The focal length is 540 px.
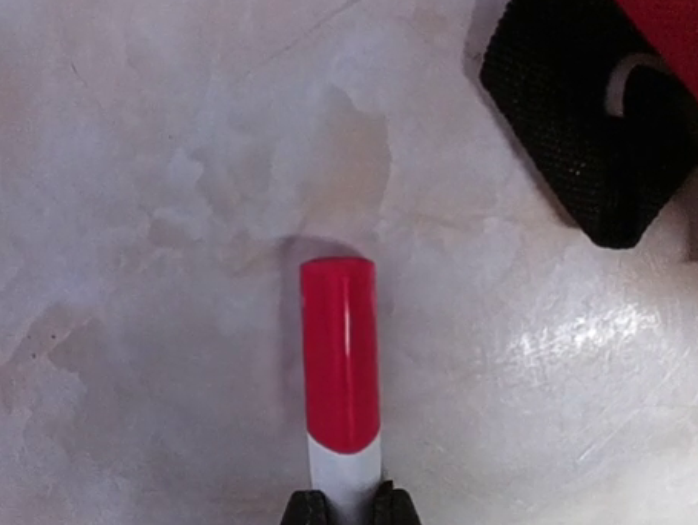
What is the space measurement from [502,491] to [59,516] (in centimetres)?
9.4

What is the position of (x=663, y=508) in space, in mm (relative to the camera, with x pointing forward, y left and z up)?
(103, -73, -58)

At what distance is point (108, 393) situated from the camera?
9.3 centimetres

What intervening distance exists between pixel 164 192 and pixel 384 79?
42 mm

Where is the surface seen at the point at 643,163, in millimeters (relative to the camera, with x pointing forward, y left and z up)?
(84, -52, 17)

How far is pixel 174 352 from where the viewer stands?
0.092m

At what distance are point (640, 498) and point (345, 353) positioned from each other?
3.07 inches

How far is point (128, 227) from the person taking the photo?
3.49 inches

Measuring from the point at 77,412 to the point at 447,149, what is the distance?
0.276 ft

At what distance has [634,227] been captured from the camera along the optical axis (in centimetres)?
8.3

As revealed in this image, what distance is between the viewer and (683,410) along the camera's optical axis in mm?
99

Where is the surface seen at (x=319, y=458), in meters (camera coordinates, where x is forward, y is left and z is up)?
(0.091, 0.005, -0.034)

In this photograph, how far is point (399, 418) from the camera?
9.6 centimetres

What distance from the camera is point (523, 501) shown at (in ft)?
0.329

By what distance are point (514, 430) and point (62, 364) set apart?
87mm

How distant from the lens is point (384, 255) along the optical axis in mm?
91

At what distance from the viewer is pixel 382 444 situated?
0.097 m
